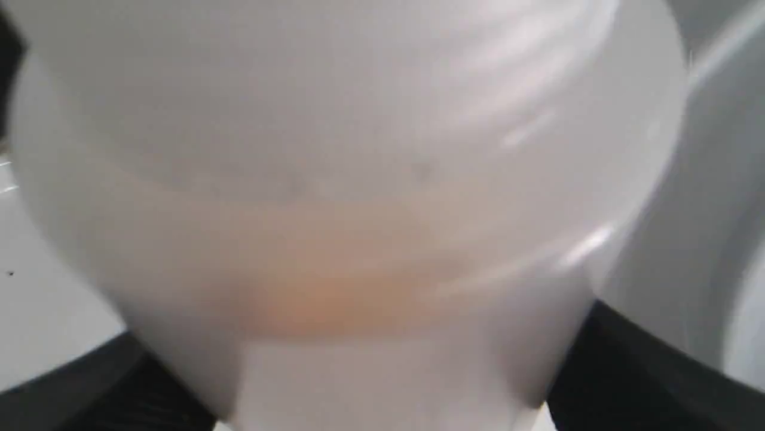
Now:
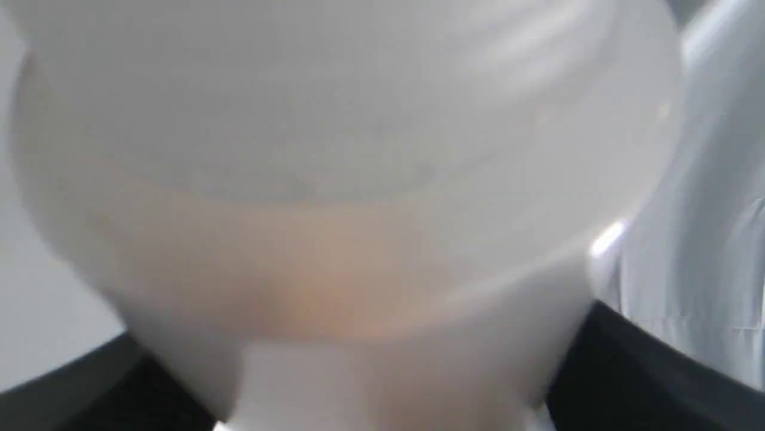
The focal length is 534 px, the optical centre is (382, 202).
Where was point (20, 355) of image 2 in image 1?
out of view
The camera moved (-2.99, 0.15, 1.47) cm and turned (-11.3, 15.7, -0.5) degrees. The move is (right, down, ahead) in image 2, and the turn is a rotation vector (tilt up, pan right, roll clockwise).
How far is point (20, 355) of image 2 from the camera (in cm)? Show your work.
Same point in image 1: out of view, so can't triangulate
Depth: about 22.4 cm
